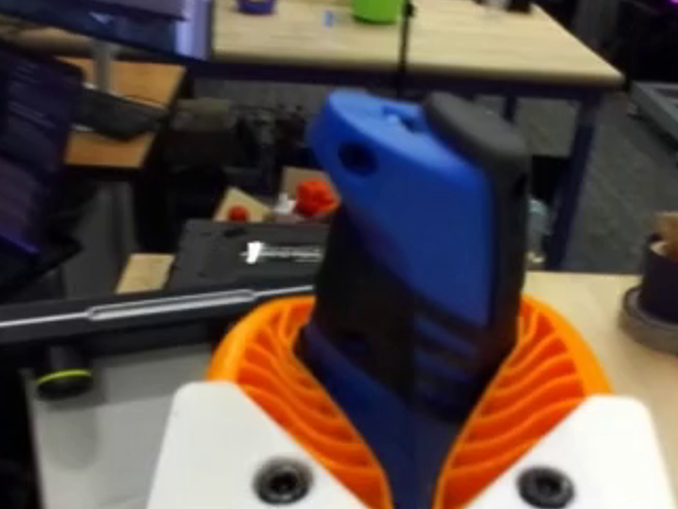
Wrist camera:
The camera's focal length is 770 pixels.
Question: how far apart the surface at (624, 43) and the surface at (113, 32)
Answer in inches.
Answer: 165.8

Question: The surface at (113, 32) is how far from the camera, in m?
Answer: 1.480

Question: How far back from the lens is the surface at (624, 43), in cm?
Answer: 490.9

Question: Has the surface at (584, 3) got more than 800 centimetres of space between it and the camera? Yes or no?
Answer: no

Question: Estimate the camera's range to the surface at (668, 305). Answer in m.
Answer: 0.800

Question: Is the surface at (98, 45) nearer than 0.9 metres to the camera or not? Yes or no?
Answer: no

